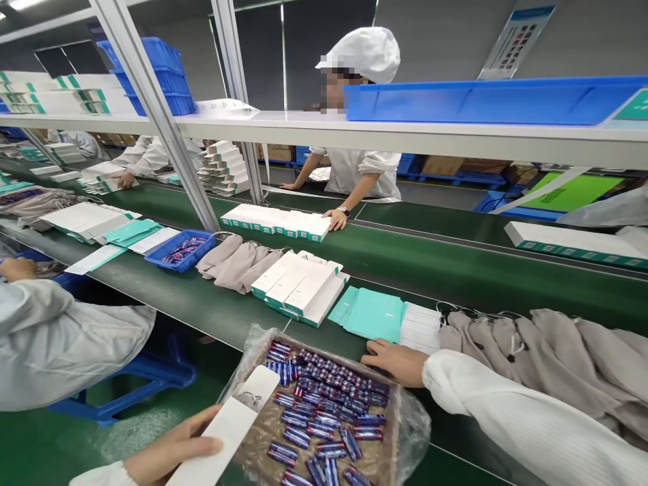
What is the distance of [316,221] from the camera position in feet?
2.768

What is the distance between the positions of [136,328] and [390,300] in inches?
32.10

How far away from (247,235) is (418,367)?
0.751m

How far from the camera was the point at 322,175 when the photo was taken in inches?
63.80

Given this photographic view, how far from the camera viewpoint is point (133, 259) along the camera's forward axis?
0.662 m

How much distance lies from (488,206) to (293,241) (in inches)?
65.11

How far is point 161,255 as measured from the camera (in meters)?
0.635

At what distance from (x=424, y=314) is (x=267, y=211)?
0.719 metres

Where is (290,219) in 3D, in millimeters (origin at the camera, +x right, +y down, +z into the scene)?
(-142, -126, 844)

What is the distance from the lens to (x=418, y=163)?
10.860 ft

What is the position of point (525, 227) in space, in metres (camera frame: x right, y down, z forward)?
(0.750, -0.081, 0.921)

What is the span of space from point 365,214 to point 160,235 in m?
0.903

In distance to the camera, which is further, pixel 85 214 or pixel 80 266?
pixel 85 214

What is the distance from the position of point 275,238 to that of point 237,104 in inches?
22.67

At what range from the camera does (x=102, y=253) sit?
649 millimetres

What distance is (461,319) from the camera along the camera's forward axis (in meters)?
0.536

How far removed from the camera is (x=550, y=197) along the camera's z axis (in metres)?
1.603

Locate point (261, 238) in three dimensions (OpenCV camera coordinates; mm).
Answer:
(-264, -25, 843)

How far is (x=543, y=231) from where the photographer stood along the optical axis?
2.982ft
